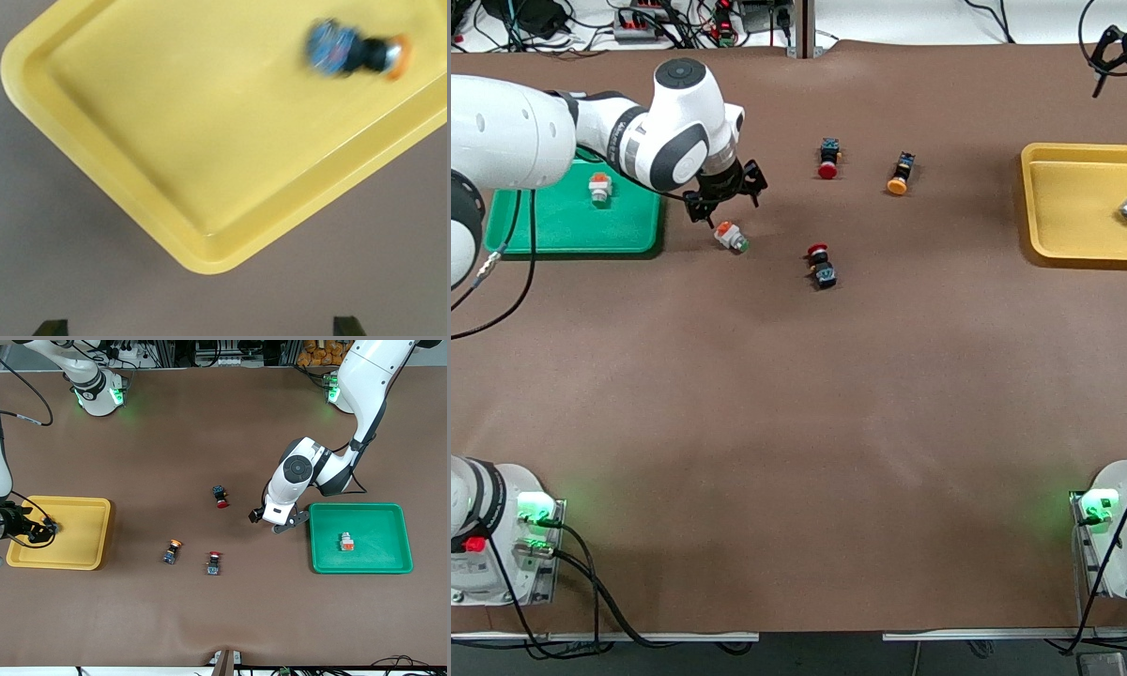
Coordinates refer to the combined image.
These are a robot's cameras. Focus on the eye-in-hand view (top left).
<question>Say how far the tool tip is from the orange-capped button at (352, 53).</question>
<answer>268mm, roughly.</answer>
